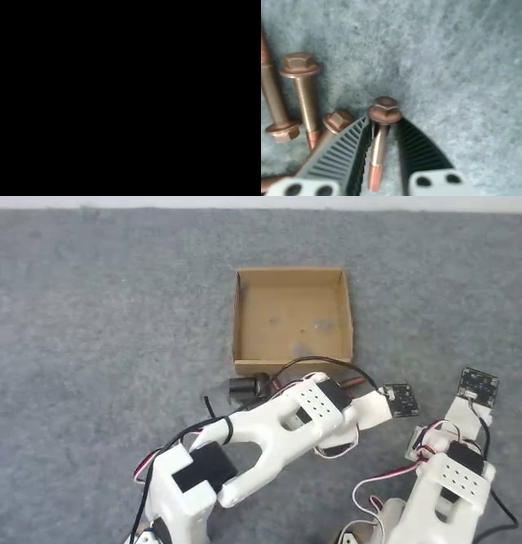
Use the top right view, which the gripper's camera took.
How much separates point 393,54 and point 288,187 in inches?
3.37

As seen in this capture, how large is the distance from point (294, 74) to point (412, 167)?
8.2 cm

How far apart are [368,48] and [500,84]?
0.09 meters

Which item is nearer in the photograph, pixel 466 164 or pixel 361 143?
pixel 361 143

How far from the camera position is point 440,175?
72mm

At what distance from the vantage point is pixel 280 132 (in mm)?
120

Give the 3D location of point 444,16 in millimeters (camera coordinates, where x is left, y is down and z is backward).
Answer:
(-31, -48, -106)

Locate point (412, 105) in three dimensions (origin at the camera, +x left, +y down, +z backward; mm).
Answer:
(-15, 4, -123)

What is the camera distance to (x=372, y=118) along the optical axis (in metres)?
0.11

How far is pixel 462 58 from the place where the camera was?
113 millimetres

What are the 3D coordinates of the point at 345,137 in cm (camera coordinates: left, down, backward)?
(2.5, 2.0, -10.0)

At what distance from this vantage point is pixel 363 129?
0.11 m

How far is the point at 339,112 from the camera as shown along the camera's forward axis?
12.0cm

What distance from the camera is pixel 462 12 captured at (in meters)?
0.10

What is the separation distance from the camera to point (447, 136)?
13.3 centimetres

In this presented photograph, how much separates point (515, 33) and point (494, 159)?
89mm

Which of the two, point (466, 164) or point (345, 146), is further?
point (466, 164)

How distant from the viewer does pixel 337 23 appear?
0.11 metres

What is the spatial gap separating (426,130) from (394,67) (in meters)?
0.05

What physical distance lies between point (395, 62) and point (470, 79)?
0.158ft
